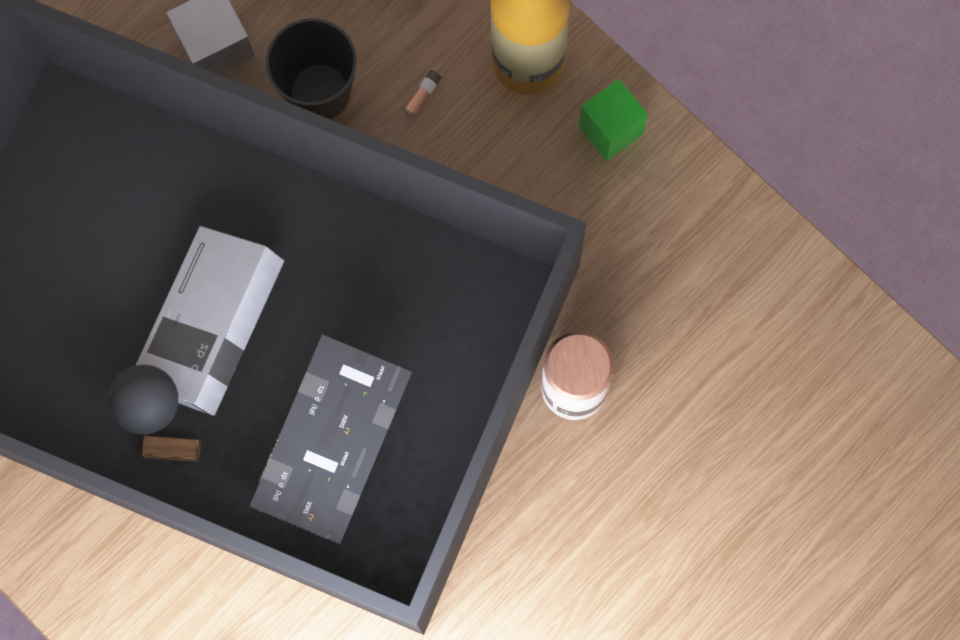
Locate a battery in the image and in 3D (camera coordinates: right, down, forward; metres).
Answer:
(422, 93), at (-0.059, -0.231, 2.113)

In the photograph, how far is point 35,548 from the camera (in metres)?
2.037

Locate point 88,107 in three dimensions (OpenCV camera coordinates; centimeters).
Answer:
(-40.1, -21.8, 212.6)

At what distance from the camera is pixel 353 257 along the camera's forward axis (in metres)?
2.090

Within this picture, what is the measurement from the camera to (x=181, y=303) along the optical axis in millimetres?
2039

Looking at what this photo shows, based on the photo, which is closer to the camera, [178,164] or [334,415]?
[334,415]

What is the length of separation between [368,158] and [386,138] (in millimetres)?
147

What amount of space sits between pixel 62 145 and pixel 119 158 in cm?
6.0

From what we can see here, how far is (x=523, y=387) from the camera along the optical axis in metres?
1.985

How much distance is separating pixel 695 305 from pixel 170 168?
0.550 metres

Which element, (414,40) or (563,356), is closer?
(563,356)

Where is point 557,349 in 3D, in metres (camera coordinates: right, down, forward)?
(0.073, 0.028, 1.947)

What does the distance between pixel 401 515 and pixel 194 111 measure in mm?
455

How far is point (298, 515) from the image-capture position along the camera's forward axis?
6.331ft

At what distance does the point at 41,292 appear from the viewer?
2.087m

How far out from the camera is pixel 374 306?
208.0 cm

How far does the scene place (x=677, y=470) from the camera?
6.710 ft
